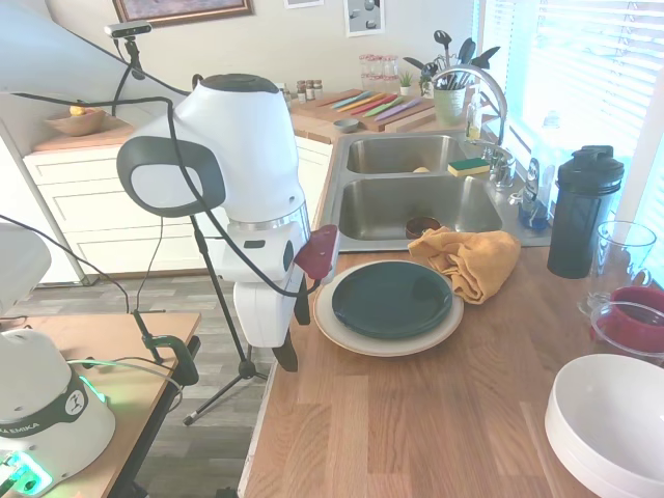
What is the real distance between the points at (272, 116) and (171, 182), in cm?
11.1
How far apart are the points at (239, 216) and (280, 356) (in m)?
0.190
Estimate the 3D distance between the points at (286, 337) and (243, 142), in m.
0.228
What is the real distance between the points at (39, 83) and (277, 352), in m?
0.387
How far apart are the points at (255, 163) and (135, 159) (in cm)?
10.8
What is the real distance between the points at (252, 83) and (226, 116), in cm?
3.8
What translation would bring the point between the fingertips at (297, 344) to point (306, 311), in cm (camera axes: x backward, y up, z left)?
-1.9, 4.3, -1.2
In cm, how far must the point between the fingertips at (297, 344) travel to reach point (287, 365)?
5.1
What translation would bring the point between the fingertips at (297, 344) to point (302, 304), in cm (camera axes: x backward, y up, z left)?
-1.2, 5.5, -0.6
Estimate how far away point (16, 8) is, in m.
0.369
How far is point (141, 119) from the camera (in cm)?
47.2
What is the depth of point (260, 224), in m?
0.406
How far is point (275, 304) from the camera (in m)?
0.395
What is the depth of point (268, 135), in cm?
36.6
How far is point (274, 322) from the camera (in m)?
0.402
